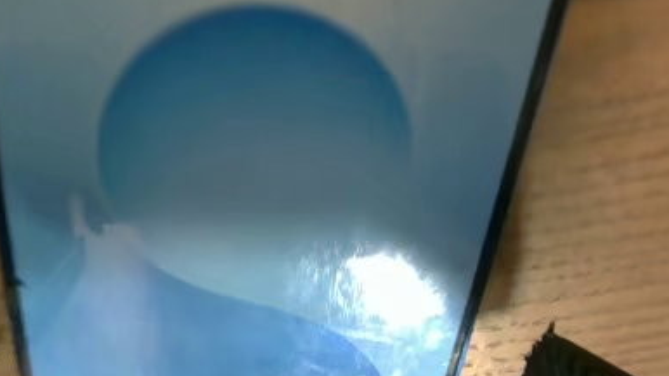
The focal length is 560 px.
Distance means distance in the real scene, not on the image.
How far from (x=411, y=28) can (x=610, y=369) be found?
5.5cm

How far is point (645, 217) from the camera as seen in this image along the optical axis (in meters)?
0.104

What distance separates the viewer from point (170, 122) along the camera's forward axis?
7.9cm

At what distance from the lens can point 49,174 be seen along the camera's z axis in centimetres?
8.0

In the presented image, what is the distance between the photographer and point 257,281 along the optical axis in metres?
0.093

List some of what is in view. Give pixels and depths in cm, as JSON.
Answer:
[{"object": "phone", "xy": [255, 113], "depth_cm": 8.0}]

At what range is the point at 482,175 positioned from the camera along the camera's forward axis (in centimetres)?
9.4

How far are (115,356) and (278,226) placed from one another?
0.127 feet

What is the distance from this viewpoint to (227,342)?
0.322 feet

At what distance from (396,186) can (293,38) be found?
29 mm

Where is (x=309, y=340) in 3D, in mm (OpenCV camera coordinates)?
(-5, 27, 101)

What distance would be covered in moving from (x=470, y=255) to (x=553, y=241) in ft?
0.049

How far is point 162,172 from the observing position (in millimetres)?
82

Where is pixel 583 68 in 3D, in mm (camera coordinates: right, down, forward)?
(37, -18, 89)

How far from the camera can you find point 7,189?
81 millimetres
